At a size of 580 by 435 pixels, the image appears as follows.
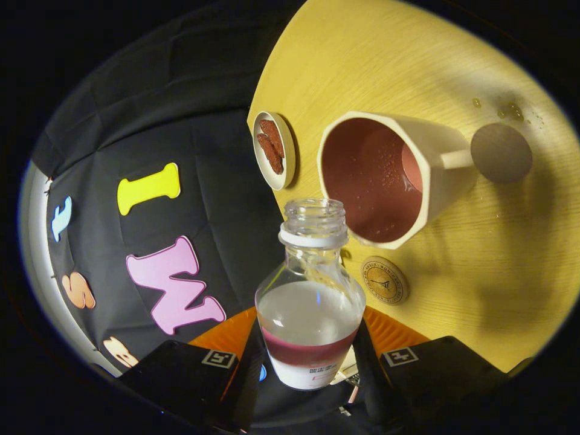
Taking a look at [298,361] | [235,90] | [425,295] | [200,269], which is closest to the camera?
[298,361]

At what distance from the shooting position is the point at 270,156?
440 mm

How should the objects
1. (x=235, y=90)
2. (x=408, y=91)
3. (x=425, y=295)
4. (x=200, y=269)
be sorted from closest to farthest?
(x=408, y=91) < (x=425, y=295) < (x=200, y=269) < (x=235, y=90)

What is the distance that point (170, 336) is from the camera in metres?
0.52

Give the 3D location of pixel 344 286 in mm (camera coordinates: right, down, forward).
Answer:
(27, 41, 93)

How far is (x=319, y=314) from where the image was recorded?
85 mm

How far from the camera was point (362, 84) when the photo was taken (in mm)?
177

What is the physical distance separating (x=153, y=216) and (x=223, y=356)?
29.01 inches

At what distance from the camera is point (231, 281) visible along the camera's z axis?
0.62 meters

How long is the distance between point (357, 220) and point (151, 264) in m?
0.74

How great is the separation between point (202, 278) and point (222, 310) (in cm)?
14.4

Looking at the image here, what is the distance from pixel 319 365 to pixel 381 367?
0.165 feet

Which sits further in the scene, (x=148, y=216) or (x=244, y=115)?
(x=244, y=115)

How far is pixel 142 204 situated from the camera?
617mm

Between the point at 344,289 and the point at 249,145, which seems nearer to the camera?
the point at 344,289

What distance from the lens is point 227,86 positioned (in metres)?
0.67

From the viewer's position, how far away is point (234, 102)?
2.516 feet

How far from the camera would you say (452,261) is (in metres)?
0.15

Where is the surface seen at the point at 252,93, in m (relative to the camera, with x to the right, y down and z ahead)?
(-0.196, -0.674, 0.758)

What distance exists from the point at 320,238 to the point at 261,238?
2.013 ft

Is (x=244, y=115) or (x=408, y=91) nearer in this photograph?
(x=408, y=91)

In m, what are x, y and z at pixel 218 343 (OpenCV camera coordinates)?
(-0.042, 0.078, 0.083)

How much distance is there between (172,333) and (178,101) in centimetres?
110.1
